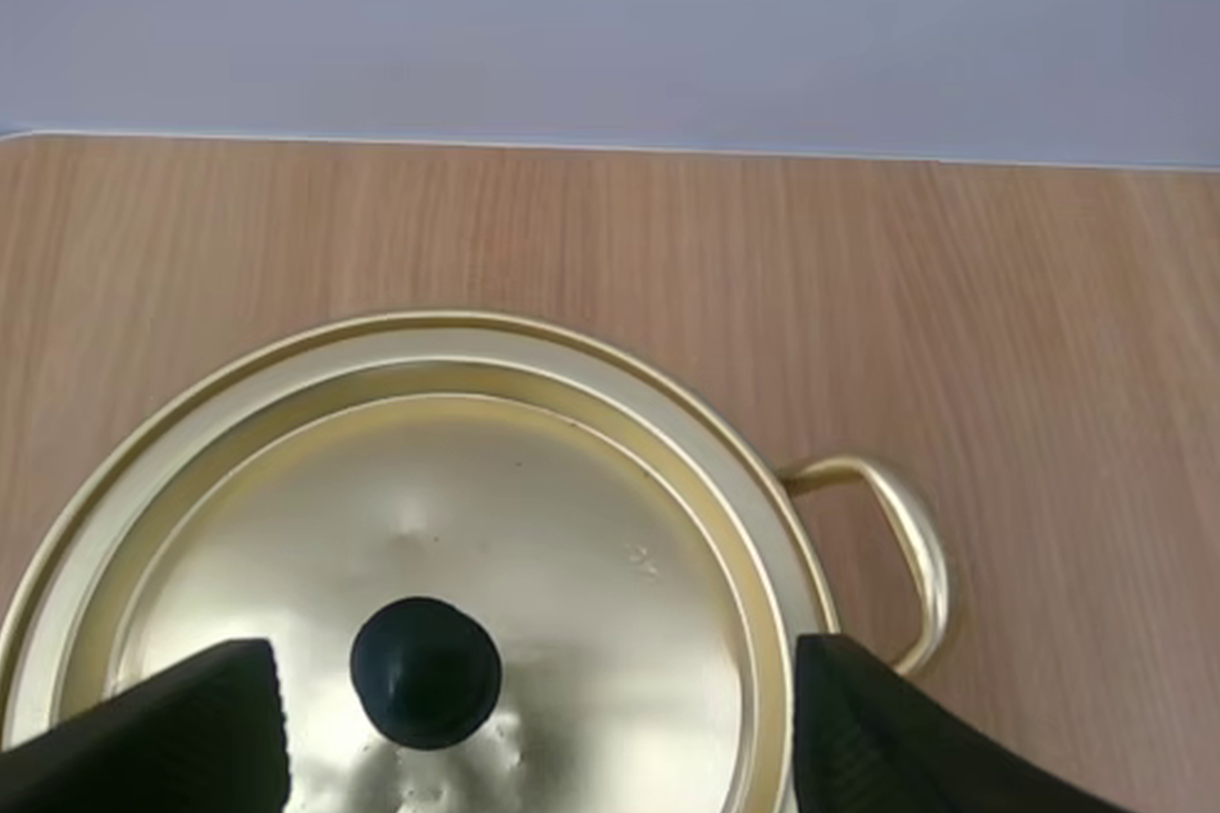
Pulling the black knob toward the side edge of the photo it's farthest from: left or right?
[1] right
[2] left
1
If someone accidentally deleted half the image and the black knob vanished, which half went, right or left?
[1] left
[2] right
1
